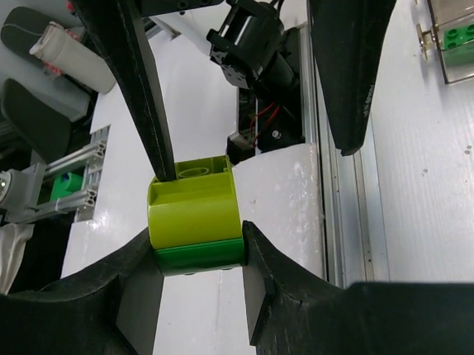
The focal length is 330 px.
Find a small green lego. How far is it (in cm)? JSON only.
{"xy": [458, 43], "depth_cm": 32.5}
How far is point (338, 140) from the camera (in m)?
0.126
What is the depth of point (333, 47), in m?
0.117
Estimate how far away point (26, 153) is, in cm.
306.4
